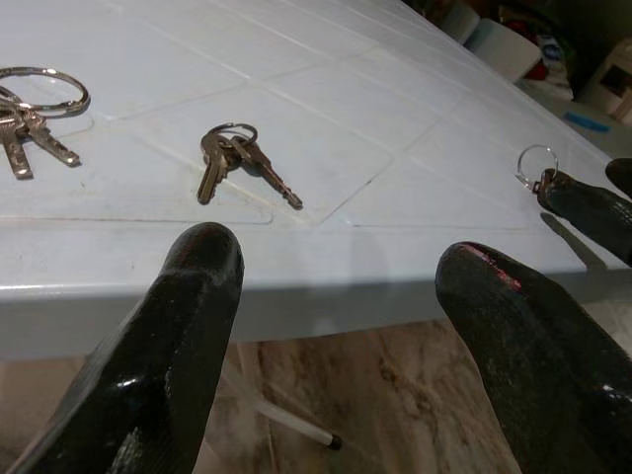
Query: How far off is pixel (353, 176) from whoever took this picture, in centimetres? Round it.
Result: That's 23 centimetres.
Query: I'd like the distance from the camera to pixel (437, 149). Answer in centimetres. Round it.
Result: Pixel (437, 149) sits about 29 centimetres away.
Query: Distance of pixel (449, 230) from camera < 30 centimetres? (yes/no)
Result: yes
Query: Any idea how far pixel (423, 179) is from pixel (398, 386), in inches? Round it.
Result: Close to 34 inches.
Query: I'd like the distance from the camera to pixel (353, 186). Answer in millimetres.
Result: Around 223 millimetres.
